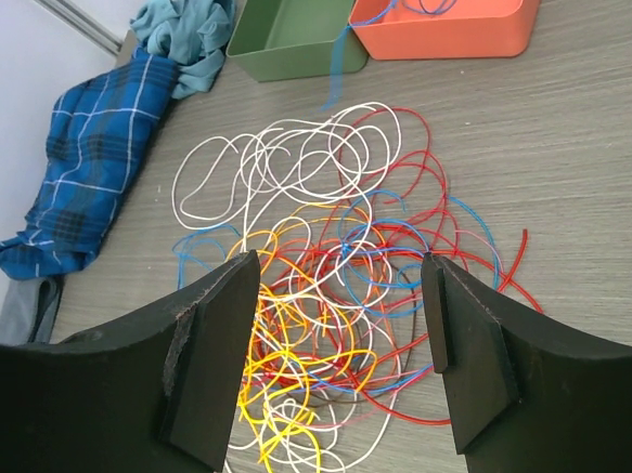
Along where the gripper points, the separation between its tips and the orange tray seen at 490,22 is 12in.
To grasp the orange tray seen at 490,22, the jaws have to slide right.
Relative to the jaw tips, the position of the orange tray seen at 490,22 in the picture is higher.
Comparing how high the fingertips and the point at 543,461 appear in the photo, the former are higher.
